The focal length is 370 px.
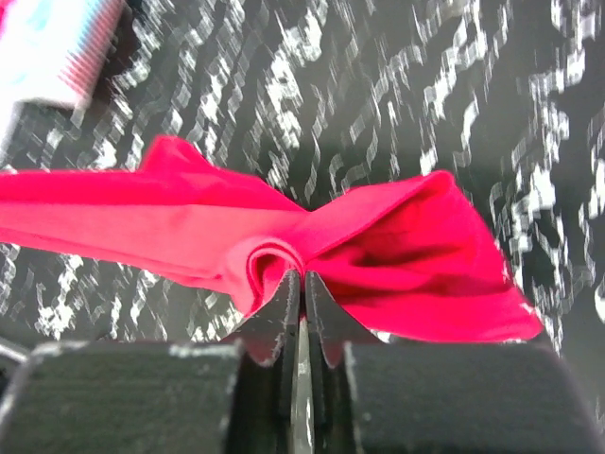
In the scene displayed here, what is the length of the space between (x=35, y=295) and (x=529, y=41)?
772 mm

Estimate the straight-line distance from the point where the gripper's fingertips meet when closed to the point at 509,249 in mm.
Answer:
335

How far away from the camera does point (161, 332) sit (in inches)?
19.67

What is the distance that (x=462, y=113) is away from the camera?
439 mm

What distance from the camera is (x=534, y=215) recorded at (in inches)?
15.69

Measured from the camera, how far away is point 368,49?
1.596 ft

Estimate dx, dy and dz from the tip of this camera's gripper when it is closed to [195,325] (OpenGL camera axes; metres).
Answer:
(-0.145, -0.106, -0.338)

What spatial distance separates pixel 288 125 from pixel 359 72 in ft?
0.379

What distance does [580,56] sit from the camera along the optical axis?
0.413 m

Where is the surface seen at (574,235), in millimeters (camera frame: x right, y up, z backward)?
(282, -5, -385)

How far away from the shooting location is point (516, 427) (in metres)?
0.030

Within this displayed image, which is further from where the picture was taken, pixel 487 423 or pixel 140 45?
pixel 140 45

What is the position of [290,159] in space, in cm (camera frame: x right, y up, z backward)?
(-2.1, 9.5, -49.0)

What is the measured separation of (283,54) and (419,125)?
0.221m

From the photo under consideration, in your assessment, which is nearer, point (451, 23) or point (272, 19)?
point (451, 23)

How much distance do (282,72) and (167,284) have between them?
0.335 meters

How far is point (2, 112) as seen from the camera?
663mm

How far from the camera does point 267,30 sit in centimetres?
53.6

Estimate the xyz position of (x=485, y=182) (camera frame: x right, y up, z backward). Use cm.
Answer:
(20.3, 5.6, -41.8)

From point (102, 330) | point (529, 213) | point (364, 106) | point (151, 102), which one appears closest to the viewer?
point (529, 213)

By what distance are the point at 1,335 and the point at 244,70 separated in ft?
1.834

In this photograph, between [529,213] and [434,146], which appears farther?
[434,146]

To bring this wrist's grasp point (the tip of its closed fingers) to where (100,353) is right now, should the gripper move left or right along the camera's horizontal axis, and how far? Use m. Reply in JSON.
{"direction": "left", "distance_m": 0.018}

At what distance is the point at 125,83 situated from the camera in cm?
59.4

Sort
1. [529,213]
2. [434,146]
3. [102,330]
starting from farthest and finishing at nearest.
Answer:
1. [102,330]
2. [434,146]
3. [529,213]

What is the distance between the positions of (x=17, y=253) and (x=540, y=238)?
2.459 feet

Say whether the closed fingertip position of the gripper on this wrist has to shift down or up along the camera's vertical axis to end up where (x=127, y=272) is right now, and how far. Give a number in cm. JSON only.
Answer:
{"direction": "down", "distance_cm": 4.1}
